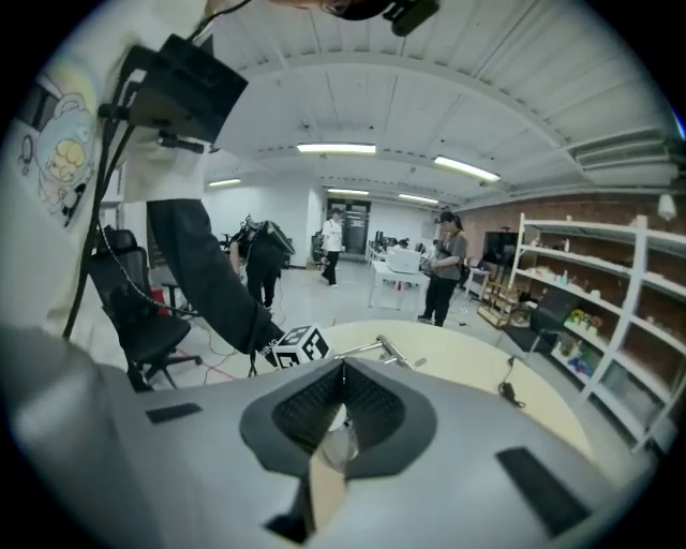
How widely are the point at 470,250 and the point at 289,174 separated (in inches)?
220.95

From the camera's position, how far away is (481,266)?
3386 millimetres

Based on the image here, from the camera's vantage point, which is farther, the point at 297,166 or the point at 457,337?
the point at 297,166

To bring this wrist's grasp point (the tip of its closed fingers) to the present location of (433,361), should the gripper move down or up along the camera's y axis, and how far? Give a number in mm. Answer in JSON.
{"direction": "down", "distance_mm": 233}

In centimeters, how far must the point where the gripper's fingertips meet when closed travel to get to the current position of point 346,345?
47.6

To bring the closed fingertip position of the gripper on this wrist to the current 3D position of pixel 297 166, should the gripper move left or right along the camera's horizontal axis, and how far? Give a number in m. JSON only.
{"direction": "left", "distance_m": 1.241}

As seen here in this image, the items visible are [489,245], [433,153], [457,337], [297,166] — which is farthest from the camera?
[297,166]

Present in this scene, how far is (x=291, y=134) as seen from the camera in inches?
87.91

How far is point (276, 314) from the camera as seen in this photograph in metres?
2.186

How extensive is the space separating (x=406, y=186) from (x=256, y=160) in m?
4.028

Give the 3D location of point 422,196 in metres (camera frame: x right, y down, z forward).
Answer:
(2.322, -2.409, 4.251)

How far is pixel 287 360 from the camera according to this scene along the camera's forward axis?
24.2 cm

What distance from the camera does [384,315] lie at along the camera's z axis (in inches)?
93.85

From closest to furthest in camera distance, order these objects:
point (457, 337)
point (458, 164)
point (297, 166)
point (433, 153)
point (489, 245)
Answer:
point (457, 337)
point (458, 164)
point (433, 153)
point (489, 245)
point (297, 166)

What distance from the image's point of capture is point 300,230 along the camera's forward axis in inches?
169.61

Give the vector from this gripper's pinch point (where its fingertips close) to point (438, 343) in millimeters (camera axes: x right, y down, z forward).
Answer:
(387, 214, 467)

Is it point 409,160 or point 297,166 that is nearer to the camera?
point 409,160

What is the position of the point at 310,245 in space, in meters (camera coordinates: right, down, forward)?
(-1.022, -0.967, 4.678)

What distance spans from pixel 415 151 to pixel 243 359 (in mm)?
4054

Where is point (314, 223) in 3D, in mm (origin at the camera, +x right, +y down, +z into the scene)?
(-928, -1662, 4780)

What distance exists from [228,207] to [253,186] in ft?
3.397

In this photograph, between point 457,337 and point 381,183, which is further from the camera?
point 381,183

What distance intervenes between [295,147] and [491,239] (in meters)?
4.664

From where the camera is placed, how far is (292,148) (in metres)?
2.738

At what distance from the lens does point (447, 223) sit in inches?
64.29

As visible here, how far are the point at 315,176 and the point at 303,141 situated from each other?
1.859 meters

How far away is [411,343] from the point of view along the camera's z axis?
0.574m
